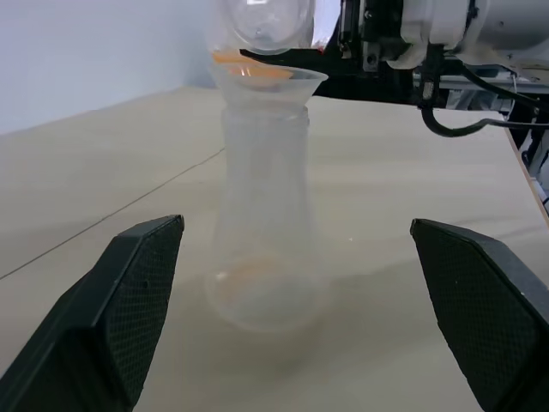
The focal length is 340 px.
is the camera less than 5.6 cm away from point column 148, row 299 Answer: no
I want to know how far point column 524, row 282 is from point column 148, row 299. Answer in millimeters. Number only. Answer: 76
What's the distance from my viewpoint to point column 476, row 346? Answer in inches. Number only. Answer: 2.8
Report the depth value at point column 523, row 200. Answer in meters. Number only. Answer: 0.376
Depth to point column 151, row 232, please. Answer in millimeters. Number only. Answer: 80
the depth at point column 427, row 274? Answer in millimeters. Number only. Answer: 93
